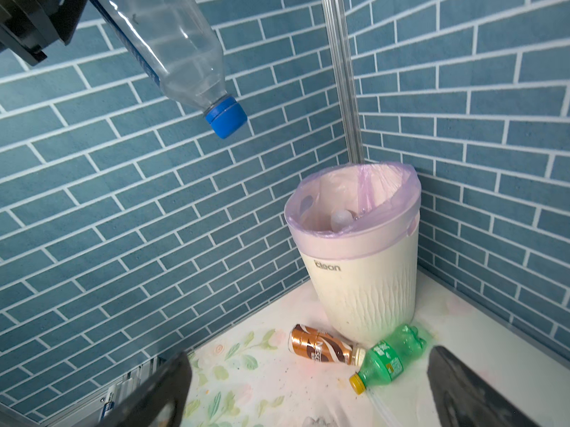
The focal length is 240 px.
Is the blue-capped bottle seen at (x=164, y=30) further left than the gripper is? Answer yes or no.
Yes

Determine whether the green bottle seen at (x=397, y=350) is within 88 cm of the end-effector fingertips. Answer yes or no.
Yes

Tell me how much farther the gripper must advance to line up with the blue-capped bottle seen at (x=164, y=30).
14.6 cm

